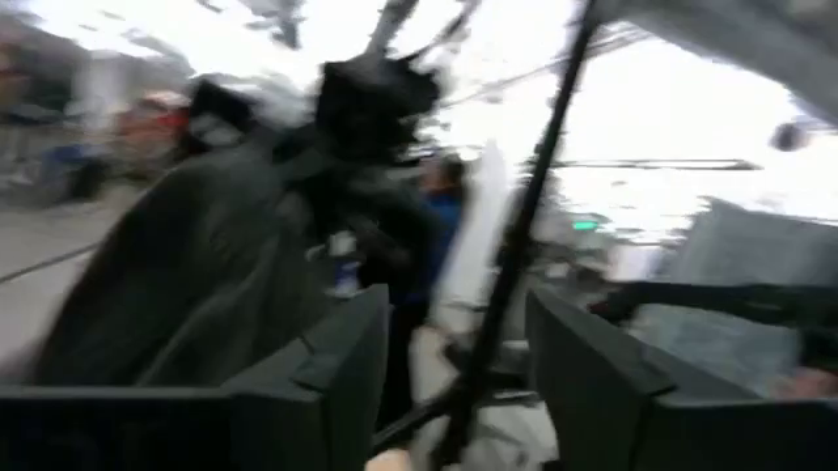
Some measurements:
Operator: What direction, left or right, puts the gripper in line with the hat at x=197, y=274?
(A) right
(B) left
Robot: (B)
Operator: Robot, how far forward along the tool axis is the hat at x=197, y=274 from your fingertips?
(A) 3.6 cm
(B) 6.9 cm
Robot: (B)
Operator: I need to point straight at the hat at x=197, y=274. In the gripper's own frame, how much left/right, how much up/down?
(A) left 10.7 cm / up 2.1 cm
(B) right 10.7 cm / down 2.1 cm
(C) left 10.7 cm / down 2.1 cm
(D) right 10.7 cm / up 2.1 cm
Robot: (C)
